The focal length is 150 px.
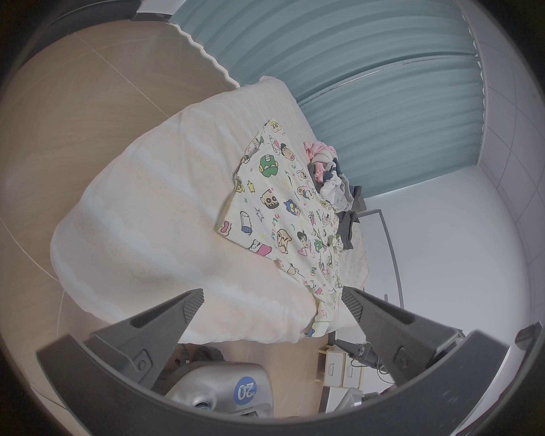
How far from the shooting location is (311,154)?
0.715 m

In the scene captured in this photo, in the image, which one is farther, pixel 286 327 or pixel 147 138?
pixel 286 327

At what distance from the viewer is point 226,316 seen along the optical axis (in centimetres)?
15.7

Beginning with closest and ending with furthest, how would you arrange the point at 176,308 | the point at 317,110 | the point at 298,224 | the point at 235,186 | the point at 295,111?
the point at 176,308 → the point at 235,186 → the point at 298,224 → the point at 295,111 → the point at 317,110

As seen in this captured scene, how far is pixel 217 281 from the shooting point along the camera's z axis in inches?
5.99

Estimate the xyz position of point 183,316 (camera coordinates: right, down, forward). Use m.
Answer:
(-0.048, 0.053, 0.063)

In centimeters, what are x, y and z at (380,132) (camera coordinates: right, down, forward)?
(120.4, -94.2, 125.6)

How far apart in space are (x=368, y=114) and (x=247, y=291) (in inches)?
71.86

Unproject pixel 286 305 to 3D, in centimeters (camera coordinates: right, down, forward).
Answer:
(2.7, 15.8, 24.0)

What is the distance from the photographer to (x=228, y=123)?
0.257m

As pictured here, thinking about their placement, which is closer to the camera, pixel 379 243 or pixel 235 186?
pixel 235 186

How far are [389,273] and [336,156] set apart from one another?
1.557 metres

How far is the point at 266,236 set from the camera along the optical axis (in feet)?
0.788

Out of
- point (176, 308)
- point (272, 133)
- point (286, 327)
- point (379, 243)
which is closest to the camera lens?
point (176, 308)

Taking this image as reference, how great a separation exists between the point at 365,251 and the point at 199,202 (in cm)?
184.5

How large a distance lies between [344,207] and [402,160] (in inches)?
63.82

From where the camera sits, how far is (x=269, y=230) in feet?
0.874

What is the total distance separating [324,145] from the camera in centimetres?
69.2

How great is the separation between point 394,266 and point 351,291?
1.969 m

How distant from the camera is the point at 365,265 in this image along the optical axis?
1352 millimetres

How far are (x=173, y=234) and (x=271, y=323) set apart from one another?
20.2 cm

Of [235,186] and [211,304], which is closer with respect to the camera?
[211,304]

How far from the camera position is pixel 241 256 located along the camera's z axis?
18.9 centimetres
